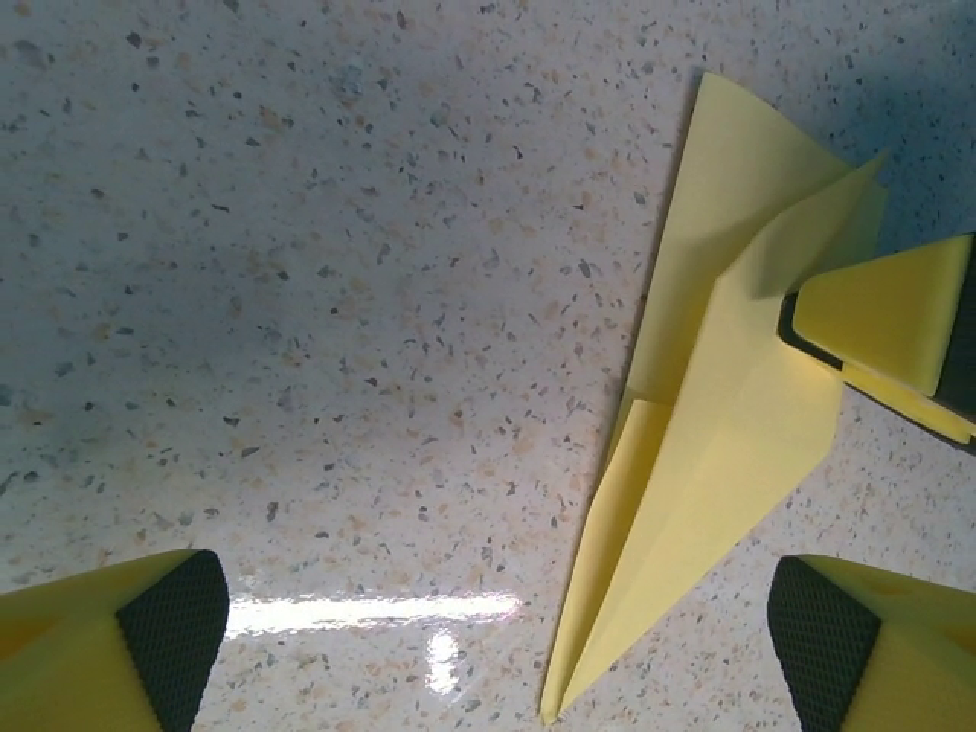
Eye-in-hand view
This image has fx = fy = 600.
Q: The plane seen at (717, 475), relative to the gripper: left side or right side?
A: Pretty sure it's right.
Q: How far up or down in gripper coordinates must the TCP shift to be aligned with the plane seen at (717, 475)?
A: You'd move 4.2 cm down.
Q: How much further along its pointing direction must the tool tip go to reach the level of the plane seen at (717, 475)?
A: About 8.4 cm, forward only.
